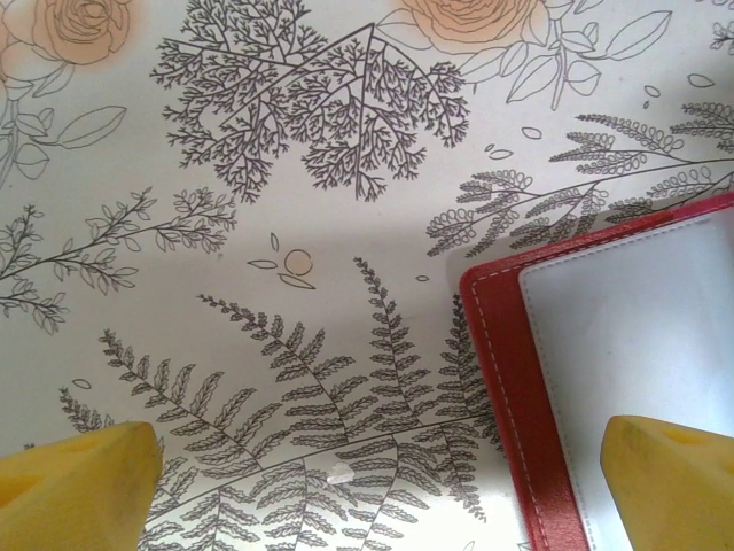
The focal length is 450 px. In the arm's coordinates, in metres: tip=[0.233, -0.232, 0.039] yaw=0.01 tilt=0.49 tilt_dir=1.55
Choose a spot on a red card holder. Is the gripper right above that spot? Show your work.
Red card holder: pixel (493, 301)
Where the gripper would land: (376, 407)
Gap right in the image ≈ 0.030 m
Gap up in the image ≈ 0.028 m
Image right, in the arm's axes = (cos(yaw), sin(yaw)) = (cos(0.01), sin(0.01)) = (1.000, 0.010)
Image up, in the arm's axes = (-sin(yaw), cos(yaw)) = (-0.010, 1.000)
Move = gap right · image right + gap up · image up = 0.030 · (1.000, 0.010) + 0.028 · (-0.010, 1.000) = (0.030, 0.028) m
New position = tip + move = (0.233, -0.232) + (0.030, 0.028) = (0.263, -0.204) m
Distance to move = √(0.030² + 0.028²) = 0.041 m
Lined up (within 0.02 m)? 0.041 ≥ 0.02, so no
